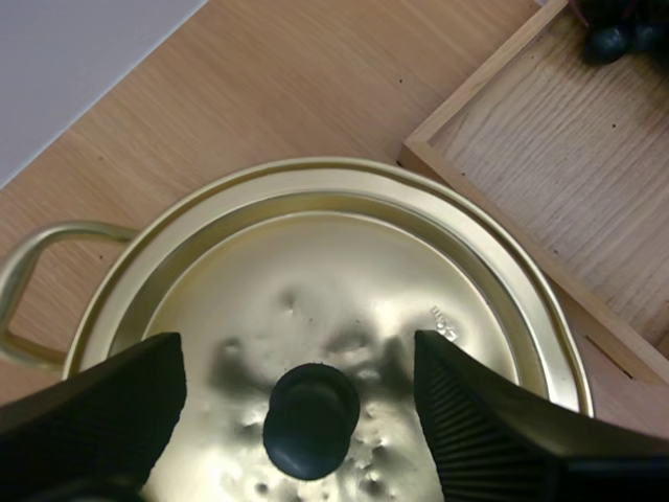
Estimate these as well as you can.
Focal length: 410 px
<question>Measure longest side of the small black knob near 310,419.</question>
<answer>Approximately 33 millimeters.</answer>
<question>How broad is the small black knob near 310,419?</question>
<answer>Approximately 23 millimeters.</answer>
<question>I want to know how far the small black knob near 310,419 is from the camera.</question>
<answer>Approximately 103 millimeters.</answer>
